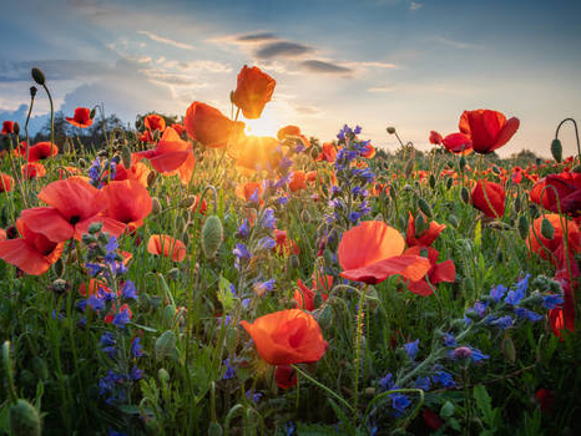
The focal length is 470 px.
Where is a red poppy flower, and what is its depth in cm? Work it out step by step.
Pixel: (377, 254)
Edge pixels: (338, 246), (429, 268)
Size in pixels = √((429 − 338)² + (268 − 246)²) = 94 px
True size ≈ 5.5 cm
Depth = focal length × true size / size in pixels = 470 × 5.5 / 94 = 27.5 cm
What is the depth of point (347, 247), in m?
0.280
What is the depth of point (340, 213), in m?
0.404
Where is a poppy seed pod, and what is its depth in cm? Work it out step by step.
Pixel: (212, 236)
Edge pixels: (210, 258), (213, 216)
Size in pixels = √((213 − 210)² + (258 − 216)²) = 42 px
True size ≈ 2.6 cm
Depth = focal length × true size / size in pixels = 470 × 2.6 / 42 = 29.1 cm
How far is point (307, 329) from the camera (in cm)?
25.1
